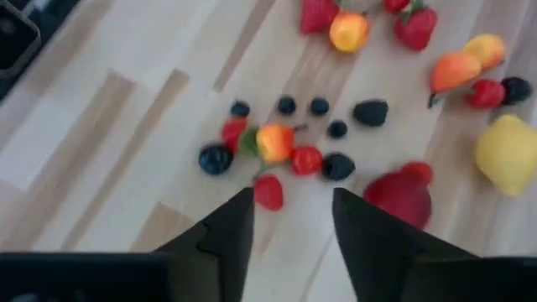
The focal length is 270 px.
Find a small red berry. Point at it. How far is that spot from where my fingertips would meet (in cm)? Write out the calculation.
Where the fingertips would meet: at (296, 199), depth: about 10.9 cm
Small red berry: at (268, 192), depth: about 19.9 cm
Forward = object depth - fingertip depth = 19.9 - 10.9 = 9.0 cm
Right of the fingertips: about -1.1 cm
Down from the fingertips: about 1.1 cm
Total distance = sqrt(forward^2 + right^2 + down^2) = sqrt(9.0^2 + (-1.1)^2 + 1.1^2) = 9.1 cm
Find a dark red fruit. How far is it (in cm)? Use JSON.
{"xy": [402, 195], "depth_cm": 18.6}
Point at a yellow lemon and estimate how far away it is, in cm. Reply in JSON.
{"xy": [509, 153], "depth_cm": 20.6}
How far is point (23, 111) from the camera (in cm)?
21.1
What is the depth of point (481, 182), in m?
0.233
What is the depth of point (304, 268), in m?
0.210
